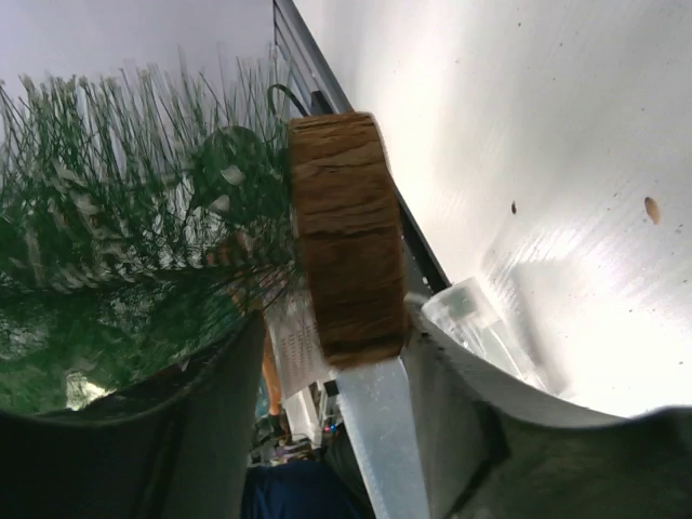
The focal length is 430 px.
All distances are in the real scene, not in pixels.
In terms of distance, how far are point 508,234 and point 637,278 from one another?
74mm

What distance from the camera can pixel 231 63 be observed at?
2.130ft

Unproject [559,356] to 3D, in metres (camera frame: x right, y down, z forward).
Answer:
(0.106, 0.046, 0.208)

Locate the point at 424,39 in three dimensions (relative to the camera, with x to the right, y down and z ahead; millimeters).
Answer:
(48, -136, 256)

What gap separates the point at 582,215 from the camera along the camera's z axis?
0.573 feet

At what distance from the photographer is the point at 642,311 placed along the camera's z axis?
15.8cm

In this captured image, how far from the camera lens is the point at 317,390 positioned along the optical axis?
0.94 metres

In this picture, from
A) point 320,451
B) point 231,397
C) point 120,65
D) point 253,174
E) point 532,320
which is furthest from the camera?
point 320,451

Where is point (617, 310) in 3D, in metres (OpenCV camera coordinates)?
(0.109, 0.019, 0.169)

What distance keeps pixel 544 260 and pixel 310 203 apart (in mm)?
137

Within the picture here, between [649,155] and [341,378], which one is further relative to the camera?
[341,378]

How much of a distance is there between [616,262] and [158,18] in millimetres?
637

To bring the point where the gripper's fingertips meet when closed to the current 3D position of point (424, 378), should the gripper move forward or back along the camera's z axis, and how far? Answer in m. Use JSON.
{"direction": "back", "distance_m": 0.032}

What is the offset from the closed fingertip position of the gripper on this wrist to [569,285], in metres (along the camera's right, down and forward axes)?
(0.105, -0.010, 0.042)

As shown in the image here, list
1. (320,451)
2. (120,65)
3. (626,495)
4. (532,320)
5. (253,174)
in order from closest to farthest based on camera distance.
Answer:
(626,495), (253,174), (532,320), (120,65), (320,451)

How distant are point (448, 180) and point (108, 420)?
0.804 ft

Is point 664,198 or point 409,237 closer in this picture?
point 664,198

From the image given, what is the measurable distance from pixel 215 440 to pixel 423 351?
0.191 ft

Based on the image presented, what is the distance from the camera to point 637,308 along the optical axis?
160 millimetres

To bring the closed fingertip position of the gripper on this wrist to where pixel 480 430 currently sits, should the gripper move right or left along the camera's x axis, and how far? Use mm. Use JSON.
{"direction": "right", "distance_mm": 27}

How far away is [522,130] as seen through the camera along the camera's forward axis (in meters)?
0.20

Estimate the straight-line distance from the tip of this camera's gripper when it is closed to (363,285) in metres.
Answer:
0.03

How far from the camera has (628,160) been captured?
0.490 feet

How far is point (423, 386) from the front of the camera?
117 millimetres

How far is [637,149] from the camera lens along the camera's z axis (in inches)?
5.71

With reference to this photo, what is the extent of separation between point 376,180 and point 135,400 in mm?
78

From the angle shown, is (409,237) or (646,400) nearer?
(646,400)
